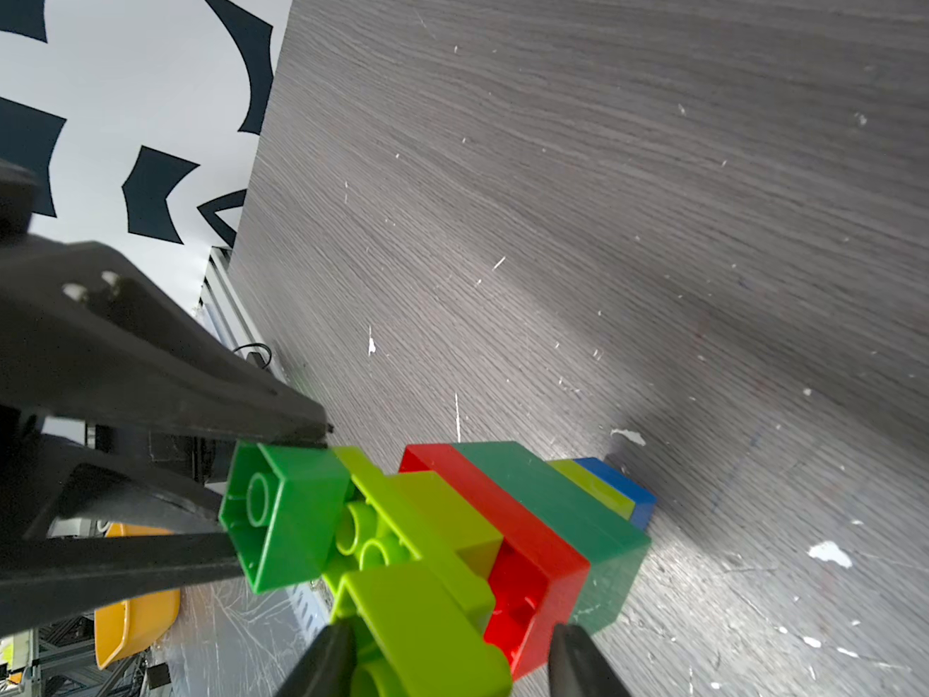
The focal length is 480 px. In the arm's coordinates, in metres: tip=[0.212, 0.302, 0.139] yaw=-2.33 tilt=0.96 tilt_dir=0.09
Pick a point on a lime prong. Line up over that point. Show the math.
Lime prong: at (426, 654)
Going straight down, the gripper lands at: (553, 610)
Offset right in the picture: about 0.006 m (measured in the arm's xy plane; from this camera angle, the point appears left of the landing spot)
Offset up in the picture: about 0.004 m
Picture right, in the arm's axes = (cos(yaw), sin(yaw)) = (cos(-2.33), sin(-2.33)) = (-0.688, -0.725)
Picture up, in the arm's axes = (-sin(yaw), cos(yaw)) = (0.725, -0.688)
Move = offset right * picture right + offset up * picture up = 0.006 * (-0.688, -0.725) + 0.004 * (0.725, -0.688) = (-0.001, -0.007) m
Goal = tip + move = (0.212, 0.302) + (-0.001, -0.007) = (0.211, 0.295) m
Length of the move = sqrt((-0.001)^2 + (-0.007)^2) = 0.007 m
Lined up before the move (within 0.02 m)? 0.007 < 0.02, so yes
